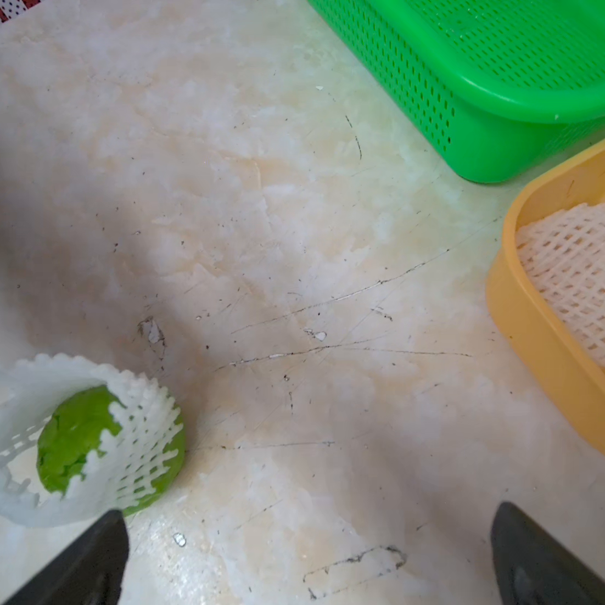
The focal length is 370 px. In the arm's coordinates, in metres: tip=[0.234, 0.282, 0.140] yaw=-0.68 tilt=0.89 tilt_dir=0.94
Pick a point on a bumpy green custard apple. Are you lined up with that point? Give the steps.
Bumpy green custard apple: pixel (69, 437)
Going straight down, the gripper lands at: (317, 518)
Gap right in the picture ≈ -0.119 m
Gap up in the picture ≈ 0.033 m
Picture right, in the arm's axes = (cos(yaw), sin(yaw)) = (cos(-0.68), sin(-0.68)) = (0.778, -0.629)
Picture up, in the arm's axes = (-sin(yaw), cos(yaw)) = (0.629, 0.778)
Move = gap right · picture right + gap up · picture up = -0.119 · (0.778, -0.629) + 0.033 · (0.629, 0.778) = (-0.072, 0.101) m
Goal = tip + move = (0.234, 0.282) + (-0.072, 0.101) = (0.162, 0.383) m
Length of the move = √((-0.072)² + 0.101²) = 0.124 m
Lined up (within 0.02 m)? 0.124 ≥ 0.02, so no
